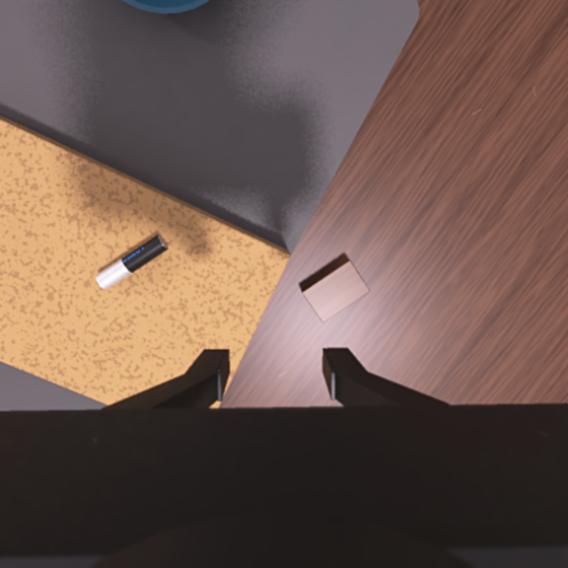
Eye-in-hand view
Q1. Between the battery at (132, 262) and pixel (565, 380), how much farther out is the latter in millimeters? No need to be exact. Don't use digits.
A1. sixty-eight millimetres

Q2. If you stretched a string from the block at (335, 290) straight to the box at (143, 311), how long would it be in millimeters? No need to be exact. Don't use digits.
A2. one hundred twenty-one millimetres

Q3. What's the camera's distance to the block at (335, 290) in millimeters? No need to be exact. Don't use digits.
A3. two hundred eighty-eight millimetres

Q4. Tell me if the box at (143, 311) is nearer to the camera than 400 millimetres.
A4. yes

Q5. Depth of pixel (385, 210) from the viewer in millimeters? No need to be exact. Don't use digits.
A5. two hundred ninety-three millimetres

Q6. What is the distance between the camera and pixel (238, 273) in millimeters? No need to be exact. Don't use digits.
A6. two hundred sixty-seven millimetres

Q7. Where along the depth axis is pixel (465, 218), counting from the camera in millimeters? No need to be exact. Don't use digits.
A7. two hundred ninety-six millimetres

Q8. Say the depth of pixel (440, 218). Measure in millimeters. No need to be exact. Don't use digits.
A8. two hundred ninety-six millimetres

